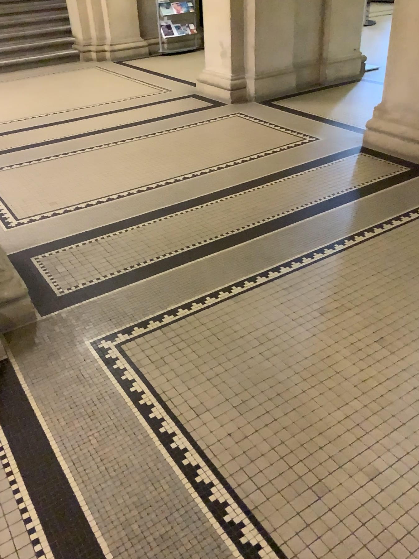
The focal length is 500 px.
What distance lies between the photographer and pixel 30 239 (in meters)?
3.07

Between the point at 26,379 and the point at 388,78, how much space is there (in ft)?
11.3

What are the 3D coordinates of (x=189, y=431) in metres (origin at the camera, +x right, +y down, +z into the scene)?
(-0.07, 0.54, 1.76)

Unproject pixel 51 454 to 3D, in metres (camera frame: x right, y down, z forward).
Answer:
(-0.54, 0.60, 1.69)

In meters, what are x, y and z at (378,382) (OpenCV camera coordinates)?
(0.65, 0.39, 1.92)

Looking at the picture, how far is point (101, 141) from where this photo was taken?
469cm

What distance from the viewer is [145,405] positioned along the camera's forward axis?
1.87 metres

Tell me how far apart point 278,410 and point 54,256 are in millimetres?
1677

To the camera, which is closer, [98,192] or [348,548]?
[348,548]

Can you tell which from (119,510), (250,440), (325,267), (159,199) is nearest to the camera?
(119,510)

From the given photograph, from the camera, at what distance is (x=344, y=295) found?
7.94ft

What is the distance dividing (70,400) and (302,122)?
3.94 meters

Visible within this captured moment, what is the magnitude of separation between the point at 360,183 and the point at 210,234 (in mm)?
1277

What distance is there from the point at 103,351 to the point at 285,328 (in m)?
0.81

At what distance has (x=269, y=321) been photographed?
2.28 m

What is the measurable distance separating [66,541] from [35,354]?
0.90 metres

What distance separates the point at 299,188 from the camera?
11.7 feet

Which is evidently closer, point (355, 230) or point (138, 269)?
point (138, 269)

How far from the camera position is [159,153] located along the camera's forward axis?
4321mm

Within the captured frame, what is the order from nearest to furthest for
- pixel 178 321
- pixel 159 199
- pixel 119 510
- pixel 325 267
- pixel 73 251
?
pixel 119 510
pixel 178 321
pixel 325 267
pixel 73 251
pixel 159 199

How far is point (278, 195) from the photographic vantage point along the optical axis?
3.48 m

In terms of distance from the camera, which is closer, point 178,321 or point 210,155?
point 178,321

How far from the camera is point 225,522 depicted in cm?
147
